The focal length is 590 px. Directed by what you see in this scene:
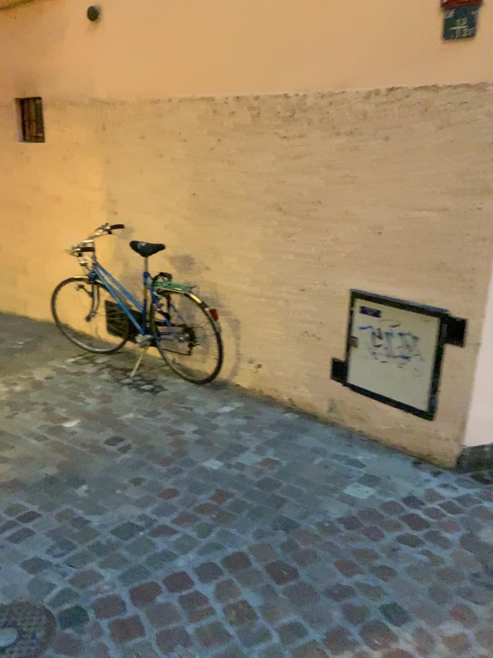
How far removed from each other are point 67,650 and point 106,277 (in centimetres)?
301

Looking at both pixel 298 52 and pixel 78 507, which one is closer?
pixel 78 507

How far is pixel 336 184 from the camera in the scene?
293cm

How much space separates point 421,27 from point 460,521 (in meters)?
2.04

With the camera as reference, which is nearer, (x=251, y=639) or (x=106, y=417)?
(x=251, y=639)

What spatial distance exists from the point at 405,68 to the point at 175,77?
5.50ft

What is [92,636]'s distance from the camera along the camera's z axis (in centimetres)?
172

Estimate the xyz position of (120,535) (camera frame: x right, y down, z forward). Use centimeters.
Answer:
(-48, 78, 221)

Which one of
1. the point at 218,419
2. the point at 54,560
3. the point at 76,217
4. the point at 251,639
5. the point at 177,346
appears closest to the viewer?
the point at 251,639

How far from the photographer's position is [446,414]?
2.72 m

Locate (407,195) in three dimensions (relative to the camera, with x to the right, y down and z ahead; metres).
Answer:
(0.73, -0.61, 2.65)

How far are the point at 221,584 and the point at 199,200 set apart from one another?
2462 millimetres

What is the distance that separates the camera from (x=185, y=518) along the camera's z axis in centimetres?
233

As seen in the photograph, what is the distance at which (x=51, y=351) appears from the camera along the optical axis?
472cm

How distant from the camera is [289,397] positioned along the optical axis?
3476 millimetres

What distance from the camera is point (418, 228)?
104 inches

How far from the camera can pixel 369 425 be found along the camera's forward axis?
3.05 meters

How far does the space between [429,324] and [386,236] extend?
1.52ft

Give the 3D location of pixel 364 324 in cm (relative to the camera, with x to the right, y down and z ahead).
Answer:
(60, -2, 296)

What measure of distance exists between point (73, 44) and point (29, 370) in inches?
98.8

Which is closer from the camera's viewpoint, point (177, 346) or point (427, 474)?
point (427, 474)

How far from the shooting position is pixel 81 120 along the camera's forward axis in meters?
4.57

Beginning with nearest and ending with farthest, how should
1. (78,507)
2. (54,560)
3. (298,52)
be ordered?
(54,560)
(78,507)
(298,52)
